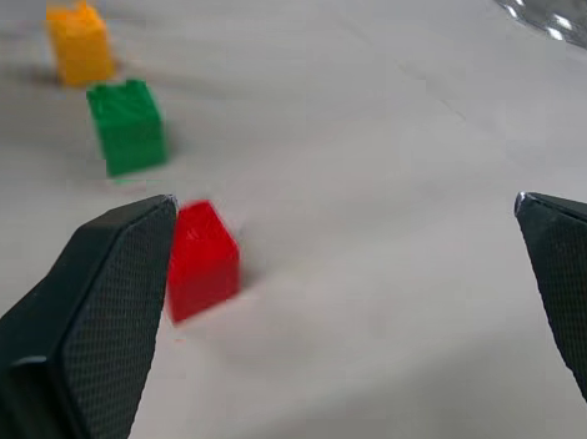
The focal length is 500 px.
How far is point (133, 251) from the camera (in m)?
0.077
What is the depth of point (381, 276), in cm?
22.8
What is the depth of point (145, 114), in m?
0.236
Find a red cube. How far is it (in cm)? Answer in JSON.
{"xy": [201, 258], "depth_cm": 18.1}
